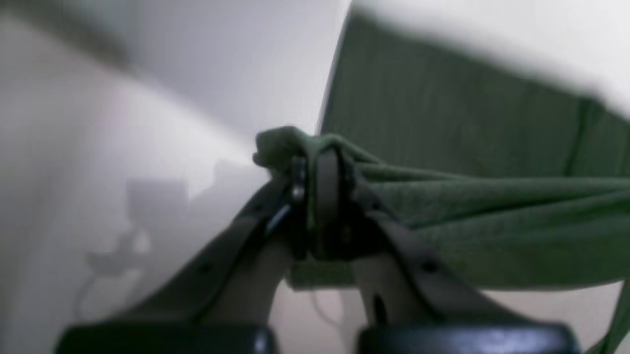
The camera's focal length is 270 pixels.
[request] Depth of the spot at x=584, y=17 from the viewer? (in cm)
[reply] Approximately 25.1 cm.
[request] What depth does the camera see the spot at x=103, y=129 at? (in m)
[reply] Close to 0.222 m.
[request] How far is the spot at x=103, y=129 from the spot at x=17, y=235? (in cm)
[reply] ~12.4 cm
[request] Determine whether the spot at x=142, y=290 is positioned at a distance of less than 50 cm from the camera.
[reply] yes
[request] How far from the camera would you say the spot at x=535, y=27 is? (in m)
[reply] Depth: 0.249 m.
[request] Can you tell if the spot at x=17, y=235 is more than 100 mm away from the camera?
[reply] yes
